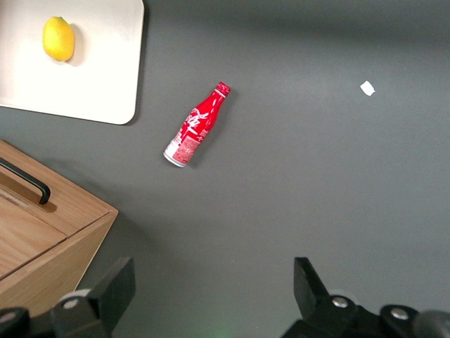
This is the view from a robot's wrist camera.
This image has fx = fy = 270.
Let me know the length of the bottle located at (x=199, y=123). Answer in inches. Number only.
7.3
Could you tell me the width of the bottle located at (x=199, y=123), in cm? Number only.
5.1
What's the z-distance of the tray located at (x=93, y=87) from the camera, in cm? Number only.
57.4
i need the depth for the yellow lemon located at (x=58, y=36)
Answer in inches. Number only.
20.3
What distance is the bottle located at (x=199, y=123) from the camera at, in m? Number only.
0.526
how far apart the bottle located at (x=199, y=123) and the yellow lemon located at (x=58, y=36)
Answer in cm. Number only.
31.7
